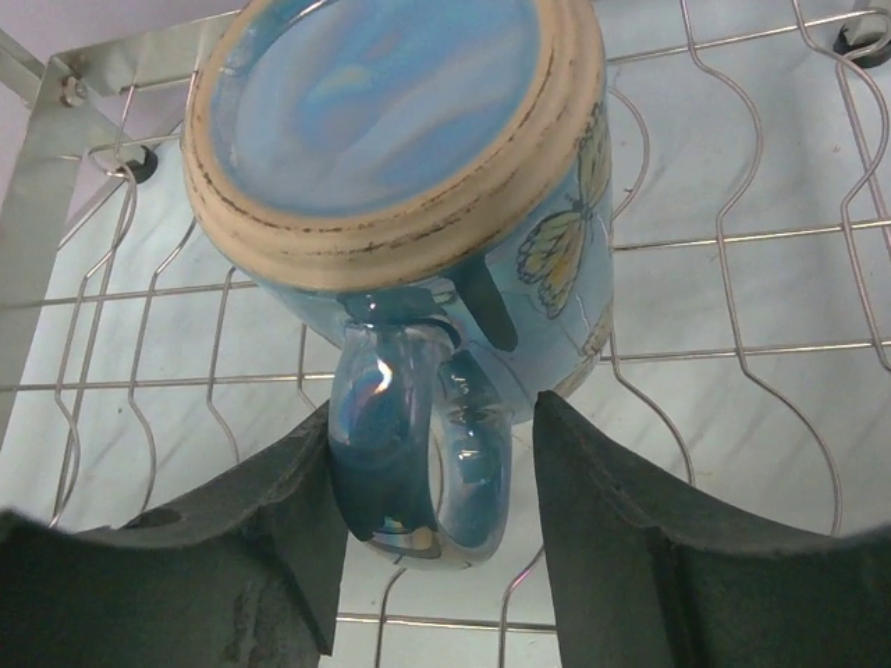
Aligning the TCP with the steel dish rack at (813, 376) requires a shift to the right.
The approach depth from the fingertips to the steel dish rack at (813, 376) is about 4.6 cm.
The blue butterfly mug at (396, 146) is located 7.1 cm from the end effector's fingertips.
